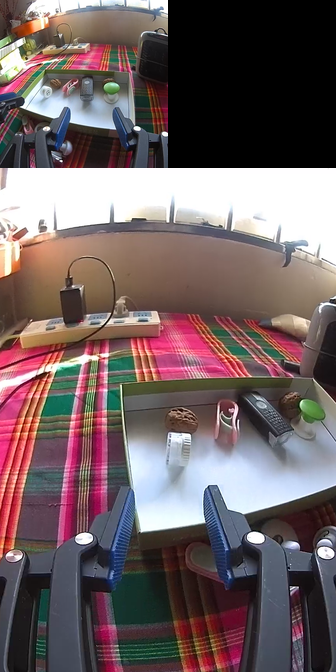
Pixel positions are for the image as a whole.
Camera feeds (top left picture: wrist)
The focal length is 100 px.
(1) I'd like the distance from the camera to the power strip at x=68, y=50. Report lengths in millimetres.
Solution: 435 millimetres
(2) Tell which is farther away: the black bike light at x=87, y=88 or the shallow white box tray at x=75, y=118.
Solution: the black bike light
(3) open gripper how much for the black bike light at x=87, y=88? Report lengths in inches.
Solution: 1.0 inches
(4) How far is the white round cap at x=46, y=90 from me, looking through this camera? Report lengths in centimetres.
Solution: 22.0 centimetres
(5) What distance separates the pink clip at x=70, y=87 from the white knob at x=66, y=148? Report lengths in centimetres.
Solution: 14.0 centimetres
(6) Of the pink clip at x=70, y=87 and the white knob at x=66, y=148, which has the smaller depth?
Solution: the white knob
